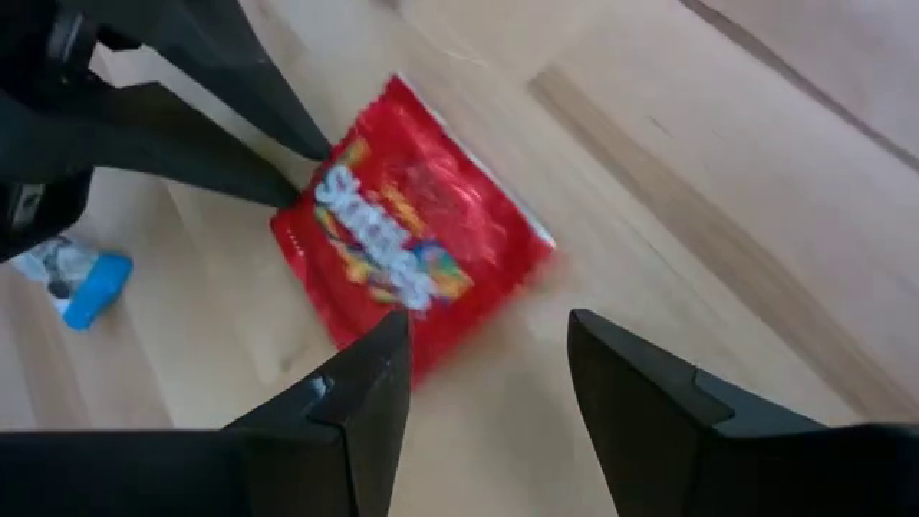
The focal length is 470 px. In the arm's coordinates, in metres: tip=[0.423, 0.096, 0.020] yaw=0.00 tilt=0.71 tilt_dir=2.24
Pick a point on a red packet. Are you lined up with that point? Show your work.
Red packet: at (404, 234)
Going straight down, the gripper lands at: (530, 336)
Gap right in the image ≈ -0.036 m
Gap up in the image ≈ 0.030 m
Image right, in the arm's axes = (cos(yaw), sin(yaw)) = (cos(0.00), sin(0.00)) = (1.000, 0.000)
Image up, in the arm's axes = (-sin(yaw), cos(yaw)) = (0.000, 1.000)
Move = gap right × image right + gap up × image up = -0.036 × (1.000, 0.000) + 0.030 × (0.000, 1.000) = (-0.036, 0.030) m
Goal = tip + move = (0.423, 0.096) + (-0.036, 0.030) = (0.387, 0.126) m
Length of the move = √((-0.036)² + 0.030²) = 0.047 m
Lined up (within 0.02 m)? 0.047 ≥ 0.02, so no
